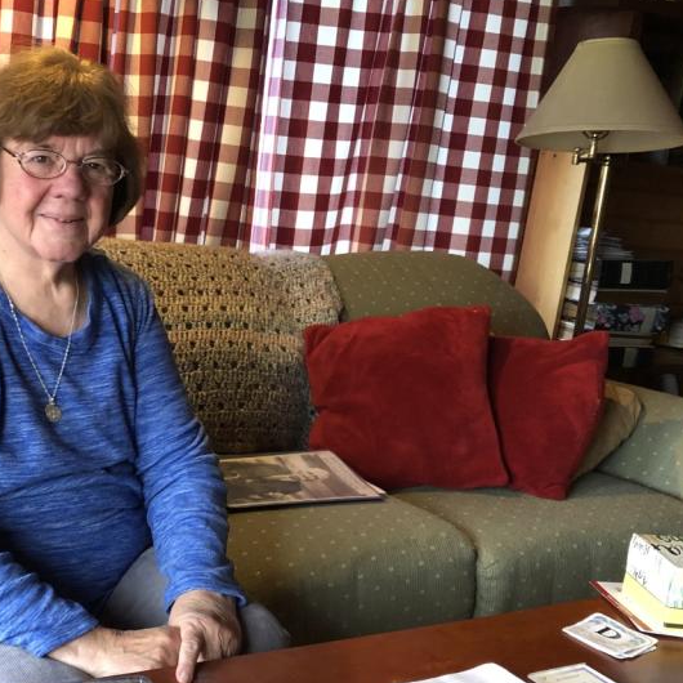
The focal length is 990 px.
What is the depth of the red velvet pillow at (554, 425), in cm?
210.4
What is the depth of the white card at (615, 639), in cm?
126.7
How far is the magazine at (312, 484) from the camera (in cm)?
197.1
